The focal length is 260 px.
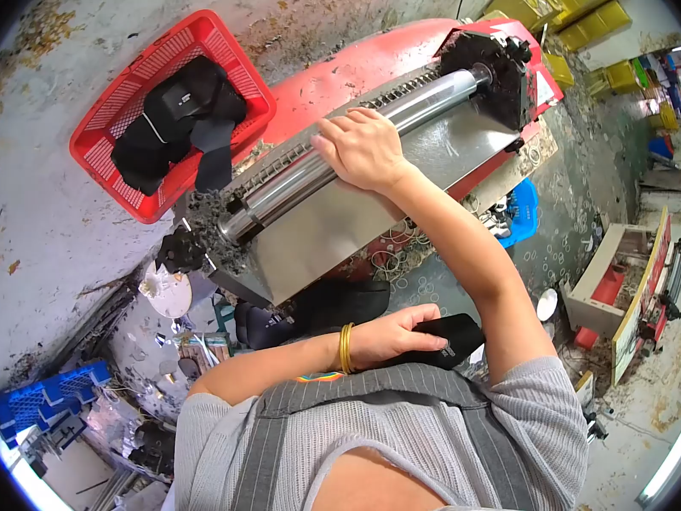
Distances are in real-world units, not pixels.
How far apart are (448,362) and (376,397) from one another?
0.11 meters

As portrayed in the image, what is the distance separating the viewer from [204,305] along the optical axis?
1.28 m

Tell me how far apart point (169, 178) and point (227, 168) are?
0.17 meters

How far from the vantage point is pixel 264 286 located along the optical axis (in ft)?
1.19

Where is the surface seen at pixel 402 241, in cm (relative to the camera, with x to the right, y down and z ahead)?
(13.5, -3.1, 55.6)

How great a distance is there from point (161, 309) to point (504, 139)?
129.7 cm

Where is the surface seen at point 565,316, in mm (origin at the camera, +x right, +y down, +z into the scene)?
(1858, 520, 1527)

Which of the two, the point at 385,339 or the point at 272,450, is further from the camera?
the point at 385,339

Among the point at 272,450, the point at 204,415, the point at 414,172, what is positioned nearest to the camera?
the point at 272,450

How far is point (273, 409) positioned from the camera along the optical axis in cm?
20.1

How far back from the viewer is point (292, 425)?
0.611 ft

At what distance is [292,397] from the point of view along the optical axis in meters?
0.21

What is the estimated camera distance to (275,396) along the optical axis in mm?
219

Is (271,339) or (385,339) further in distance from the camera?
(271,339)

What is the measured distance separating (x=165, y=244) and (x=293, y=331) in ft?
1.27

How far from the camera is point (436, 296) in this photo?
4.408 ft

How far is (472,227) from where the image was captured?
0.28 meters

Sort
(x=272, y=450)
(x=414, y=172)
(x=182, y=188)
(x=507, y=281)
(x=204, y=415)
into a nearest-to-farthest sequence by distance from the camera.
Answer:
(x=272, y=450) → (x=204, y=415) → (x=507, y=281) → (x=414, y=172) → (x=182, y=188)

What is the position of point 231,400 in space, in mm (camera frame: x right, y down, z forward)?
(-127, 169, 251)

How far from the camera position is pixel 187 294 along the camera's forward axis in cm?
94.9

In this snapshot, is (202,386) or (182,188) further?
(182,188)

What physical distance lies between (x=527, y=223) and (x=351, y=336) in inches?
52.38

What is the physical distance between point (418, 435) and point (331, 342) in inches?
5.37
